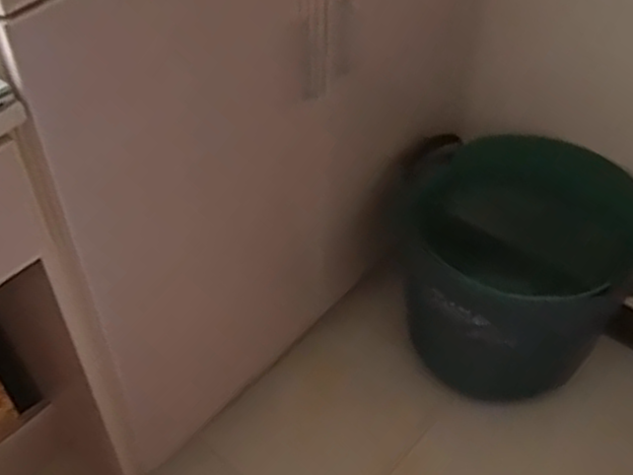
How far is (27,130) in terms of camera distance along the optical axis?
61.0 cm

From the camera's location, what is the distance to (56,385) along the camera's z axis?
3.513 ft

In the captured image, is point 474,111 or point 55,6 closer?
point 55,6

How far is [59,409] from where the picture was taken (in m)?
1.08

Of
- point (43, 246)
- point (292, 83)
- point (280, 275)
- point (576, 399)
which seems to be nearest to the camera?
point (43, 246)

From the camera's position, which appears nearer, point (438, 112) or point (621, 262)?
point (621, 262)

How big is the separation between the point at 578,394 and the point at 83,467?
774 millimetres

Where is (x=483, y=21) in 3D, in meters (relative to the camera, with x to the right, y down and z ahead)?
(0.239, -0.309, 1.100)

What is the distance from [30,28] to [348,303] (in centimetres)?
78.5

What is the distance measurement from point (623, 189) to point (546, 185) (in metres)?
0.10

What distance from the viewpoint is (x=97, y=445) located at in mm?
1092

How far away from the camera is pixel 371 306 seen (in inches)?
49.34

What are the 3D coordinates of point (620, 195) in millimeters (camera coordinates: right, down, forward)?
(417, -57, 1049)

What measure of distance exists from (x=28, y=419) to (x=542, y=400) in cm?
79.4

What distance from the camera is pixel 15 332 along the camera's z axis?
986 millimetres

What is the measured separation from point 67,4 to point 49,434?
0.71 m

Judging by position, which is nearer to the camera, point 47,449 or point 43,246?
point 43,246

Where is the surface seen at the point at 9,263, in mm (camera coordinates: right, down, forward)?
(-277, 23, 656)

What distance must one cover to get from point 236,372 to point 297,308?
0.13 m

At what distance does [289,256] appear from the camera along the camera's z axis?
103.2cm

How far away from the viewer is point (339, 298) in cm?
125.8

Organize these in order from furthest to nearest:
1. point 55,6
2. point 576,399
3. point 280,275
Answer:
1. point 576,399
2. point 280,275
3. point 55,6

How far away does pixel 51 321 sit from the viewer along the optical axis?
3.335 feet
